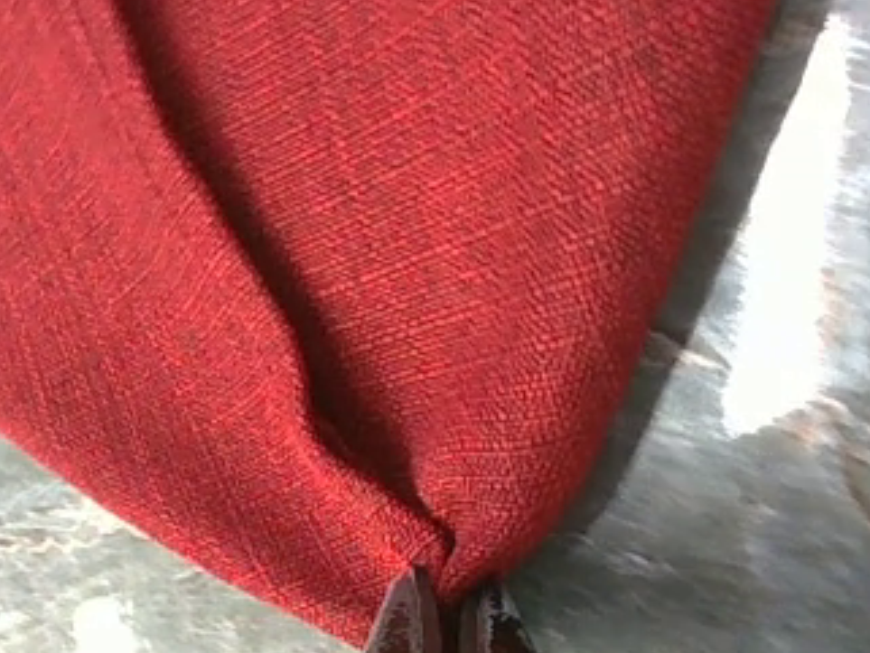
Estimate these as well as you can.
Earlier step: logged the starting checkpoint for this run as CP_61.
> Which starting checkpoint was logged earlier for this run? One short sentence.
The starting checkpoint logged was CP_61.
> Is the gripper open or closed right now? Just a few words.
Closed, or nearly so
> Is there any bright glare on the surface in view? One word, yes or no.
Yes
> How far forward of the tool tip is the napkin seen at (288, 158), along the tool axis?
1.7 in
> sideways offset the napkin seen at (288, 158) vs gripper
Left: 0.9 in
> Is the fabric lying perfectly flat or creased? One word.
Creased
